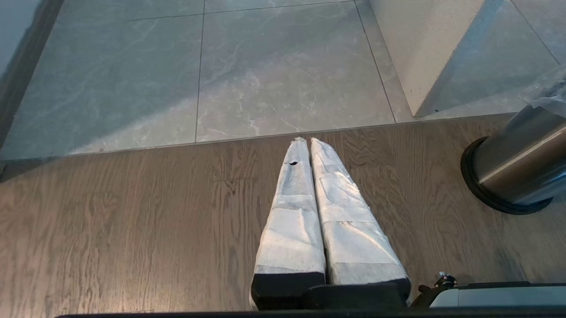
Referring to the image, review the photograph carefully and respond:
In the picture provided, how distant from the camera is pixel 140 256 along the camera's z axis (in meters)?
0.705

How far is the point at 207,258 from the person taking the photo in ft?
2.295

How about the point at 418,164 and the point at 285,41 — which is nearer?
the point at 418,164

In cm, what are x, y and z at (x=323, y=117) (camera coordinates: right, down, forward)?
(12.8, -14.4, 88.6)

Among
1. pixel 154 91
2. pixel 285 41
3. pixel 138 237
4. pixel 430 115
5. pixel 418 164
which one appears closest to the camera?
pixel 138 237

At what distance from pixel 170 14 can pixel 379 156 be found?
98.5 cm

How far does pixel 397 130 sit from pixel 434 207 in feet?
0.807

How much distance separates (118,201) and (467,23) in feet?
3.065

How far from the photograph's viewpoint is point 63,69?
1.015m

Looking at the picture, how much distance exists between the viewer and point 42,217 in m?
0.759

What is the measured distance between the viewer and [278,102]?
0.920 metres

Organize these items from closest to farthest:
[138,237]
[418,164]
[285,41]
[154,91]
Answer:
[138,237] < [418,164] < [154,91] < [285,41]

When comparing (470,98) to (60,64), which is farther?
(60,64)

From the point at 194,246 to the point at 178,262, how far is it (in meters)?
0.052

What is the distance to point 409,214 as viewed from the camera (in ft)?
2.417

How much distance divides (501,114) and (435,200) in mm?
382

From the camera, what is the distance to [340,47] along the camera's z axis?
3.379 ft

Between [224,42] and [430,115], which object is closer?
[430,115]

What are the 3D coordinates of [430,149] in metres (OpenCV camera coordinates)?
(0.428, -0.042, 0.822)

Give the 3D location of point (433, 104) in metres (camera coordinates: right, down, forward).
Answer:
(0.437, -0.173, 0.826)

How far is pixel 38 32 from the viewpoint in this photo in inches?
41.48

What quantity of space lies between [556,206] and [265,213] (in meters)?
0.753

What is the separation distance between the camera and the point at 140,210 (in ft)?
2.497
